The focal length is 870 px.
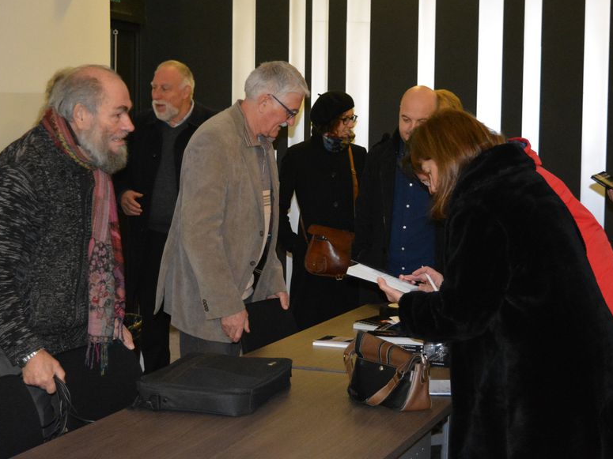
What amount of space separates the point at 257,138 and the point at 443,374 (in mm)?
1224

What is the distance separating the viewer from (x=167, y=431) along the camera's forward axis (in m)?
2.33

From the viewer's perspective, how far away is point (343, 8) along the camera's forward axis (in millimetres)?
7524

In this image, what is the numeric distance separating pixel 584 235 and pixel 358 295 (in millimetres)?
2162

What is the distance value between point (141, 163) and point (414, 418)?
139 inches

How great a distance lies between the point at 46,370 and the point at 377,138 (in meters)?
5.27

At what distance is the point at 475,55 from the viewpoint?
7.31m

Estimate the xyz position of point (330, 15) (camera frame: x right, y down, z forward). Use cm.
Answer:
(21, -186, 755)

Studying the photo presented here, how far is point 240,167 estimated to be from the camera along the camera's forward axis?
3405 mm

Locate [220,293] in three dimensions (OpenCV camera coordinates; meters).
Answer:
(-0.32, 0.24, 3.26)

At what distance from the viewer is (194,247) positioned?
3267 millimetres

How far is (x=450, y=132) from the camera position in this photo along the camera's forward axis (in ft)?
8.07

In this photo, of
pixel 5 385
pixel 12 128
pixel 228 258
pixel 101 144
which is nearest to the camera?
pixel 5 385

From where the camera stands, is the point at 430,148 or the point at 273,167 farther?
the point at 273,167

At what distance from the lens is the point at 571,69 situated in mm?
7116

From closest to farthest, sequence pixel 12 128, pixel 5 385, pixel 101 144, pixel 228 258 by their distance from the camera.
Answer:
pixel 5 385, pixel 101 144, pixel 228 258, pixel 12 128

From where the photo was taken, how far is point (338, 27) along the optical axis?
7.54 m

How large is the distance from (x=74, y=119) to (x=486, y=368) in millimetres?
1526

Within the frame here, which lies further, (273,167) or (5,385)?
(273,167)

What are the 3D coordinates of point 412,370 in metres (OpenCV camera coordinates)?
(0.31, 0.41, 2.52)

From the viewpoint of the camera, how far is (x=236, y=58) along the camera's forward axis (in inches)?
308

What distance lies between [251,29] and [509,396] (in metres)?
6.00

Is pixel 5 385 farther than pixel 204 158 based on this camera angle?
No
